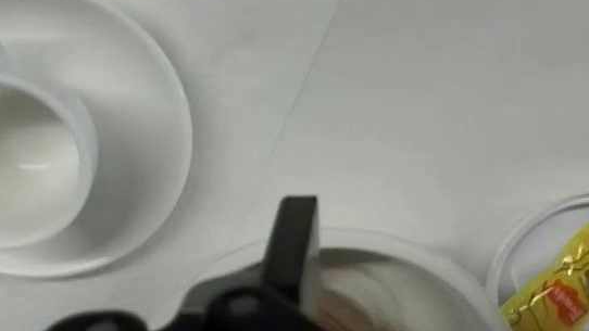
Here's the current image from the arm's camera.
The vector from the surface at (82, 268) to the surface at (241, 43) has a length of eleven centimetres.
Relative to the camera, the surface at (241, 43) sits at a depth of thirty-two centimetres.
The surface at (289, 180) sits thirty-four centimetres from the camera.
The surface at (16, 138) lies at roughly thirty-two centimetres from the camera.
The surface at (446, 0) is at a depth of thirty-one centimetres.
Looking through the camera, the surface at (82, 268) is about thirty-three centimetres away.
